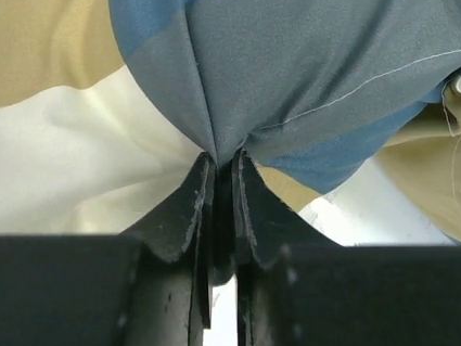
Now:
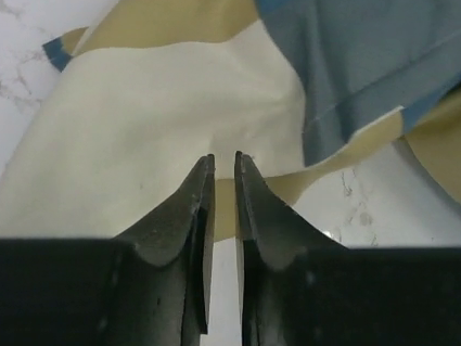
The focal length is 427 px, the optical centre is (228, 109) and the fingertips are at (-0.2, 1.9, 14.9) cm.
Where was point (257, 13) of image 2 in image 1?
[118, 50]
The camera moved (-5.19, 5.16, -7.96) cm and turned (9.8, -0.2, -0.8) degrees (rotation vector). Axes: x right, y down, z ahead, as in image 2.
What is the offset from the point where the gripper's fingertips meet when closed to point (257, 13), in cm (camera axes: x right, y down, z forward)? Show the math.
Match in image 1: (118, 50)
Lens distortion: small
With the camera's turn undone = (118, 50) rotated by (-9.8, 0.2, 0.8) degrees = (121, 122)
Disparity in x = 121 - 257 = -136 px
Pixels from centre = 121 - 228 = -107 px
Depth = (focal length * move right - pixels from centre * move ahead) / disparity = (427 * (-5.19) - (-107) * (-7.96)) / (-136) = (-2216.13 - 851.72) / (-136) = -3067.85 / (-136) = 22.6 cm
Right of the camera = (x - centre x) * depth / focal length = (257 - 228) * 22.6 / 427 = 1.5 cm
Down from the camera = (y - centre y) * depth / focal length = (13 - 109) * 22.6 / 427 = -5.1 cm
From the fingertips = (right, down, depth) - fingertips = (1.5, -5.1, 22.6) - (-0.2, 1.9, 14.9) = (1.7, -7.0, 7.7) cm
Is that point where the fingertips would close? no
